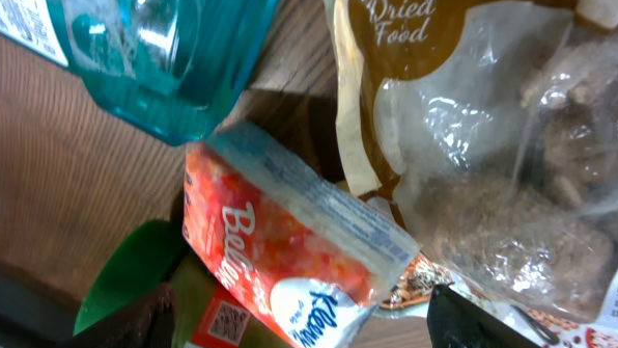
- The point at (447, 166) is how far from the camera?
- Approx. 9.0cm
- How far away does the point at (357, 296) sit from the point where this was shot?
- Approx. 8.4cm
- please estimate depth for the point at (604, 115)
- Approx. 6.5cm
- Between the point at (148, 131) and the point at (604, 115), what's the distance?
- Approx. 10.5cm
